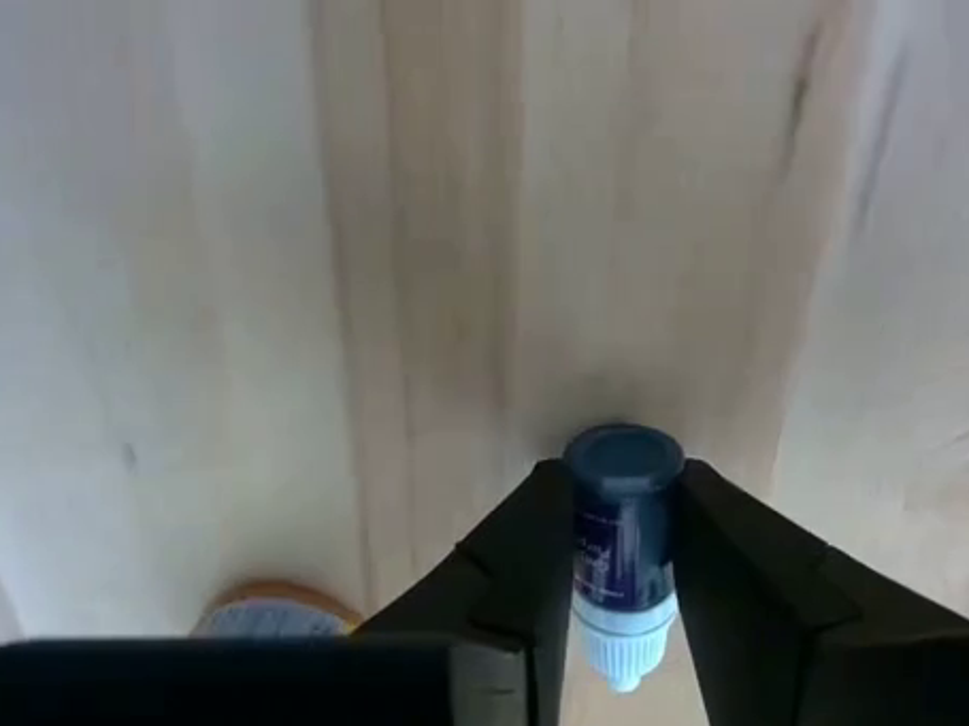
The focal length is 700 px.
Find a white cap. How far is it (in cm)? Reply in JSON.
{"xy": [622, 635], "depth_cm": 10.6}
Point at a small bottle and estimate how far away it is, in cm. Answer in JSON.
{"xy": [622, 456], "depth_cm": 9.9}
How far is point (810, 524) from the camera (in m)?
0.120
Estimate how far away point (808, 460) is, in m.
0.114
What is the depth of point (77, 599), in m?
0.124
